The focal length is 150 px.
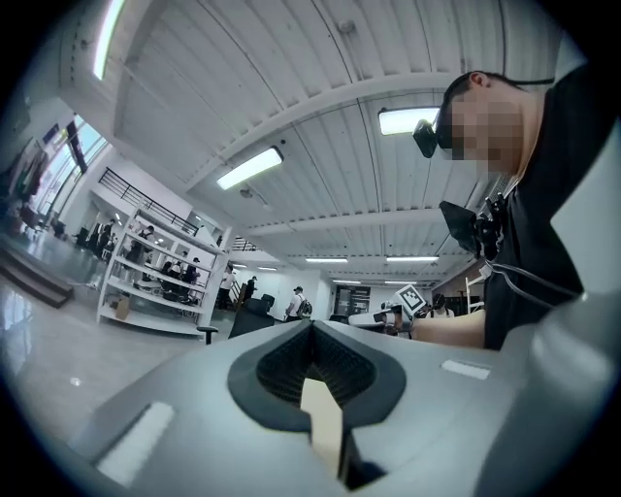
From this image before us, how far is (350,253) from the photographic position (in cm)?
437.2

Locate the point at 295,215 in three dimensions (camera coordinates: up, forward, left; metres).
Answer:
(0.684, 3.043, 0.308)

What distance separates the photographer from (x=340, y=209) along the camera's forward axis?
258.6 centimetres

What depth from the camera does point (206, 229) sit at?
23.782 ft

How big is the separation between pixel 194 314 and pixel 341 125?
13.977ft

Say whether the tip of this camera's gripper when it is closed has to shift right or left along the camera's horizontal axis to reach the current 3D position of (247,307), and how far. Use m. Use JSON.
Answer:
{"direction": "left", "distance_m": 0.727}

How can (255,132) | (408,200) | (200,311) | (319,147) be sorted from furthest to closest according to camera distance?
(200,311)
(408,200)
(319,147)
(255,132)

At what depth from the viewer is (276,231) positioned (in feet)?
11.455

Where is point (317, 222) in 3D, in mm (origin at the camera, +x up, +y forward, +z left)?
(497, 2930, -157)

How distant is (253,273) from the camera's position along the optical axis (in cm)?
624.7

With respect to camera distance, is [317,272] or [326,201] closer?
[326,201]

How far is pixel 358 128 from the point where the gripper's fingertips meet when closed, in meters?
1.823

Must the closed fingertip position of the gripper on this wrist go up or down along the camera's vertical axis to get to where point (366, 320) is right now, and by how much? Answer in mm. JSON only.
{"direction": "down", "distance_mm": 111}

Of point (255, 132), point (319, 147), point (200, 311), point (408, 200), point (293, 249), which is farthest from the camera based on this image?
point (293, 249)

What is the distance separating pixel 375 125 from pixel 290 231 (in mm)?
2594

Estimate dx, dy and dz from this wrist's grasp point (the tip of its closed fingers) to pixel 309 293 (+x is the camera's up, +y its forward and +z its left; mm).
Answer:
(-1626, 5043, 43)

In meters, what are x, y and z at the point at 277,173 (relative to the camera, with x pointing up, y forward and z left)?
(1.128, 2.064, 0.487)

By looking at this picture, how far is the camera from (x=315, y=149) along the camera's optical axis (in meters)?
1.616

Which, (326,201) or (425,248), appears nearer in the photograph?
(326,201)

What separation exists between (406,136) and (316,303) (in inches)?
195.61

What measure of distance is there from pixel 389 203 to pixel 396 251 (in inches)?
79.12

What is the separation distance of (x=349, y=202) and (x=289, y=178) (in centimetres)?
106.4

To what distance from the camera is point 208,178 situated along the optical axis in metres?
2.254

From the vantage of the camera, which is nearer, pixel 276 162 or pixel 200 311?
pixel 276 162

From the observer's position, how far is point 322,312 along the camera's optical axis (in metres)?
5.131

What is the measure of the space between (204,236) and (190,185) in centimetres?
602.4

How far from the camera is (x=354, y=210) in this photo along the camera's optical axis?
8.285 feet
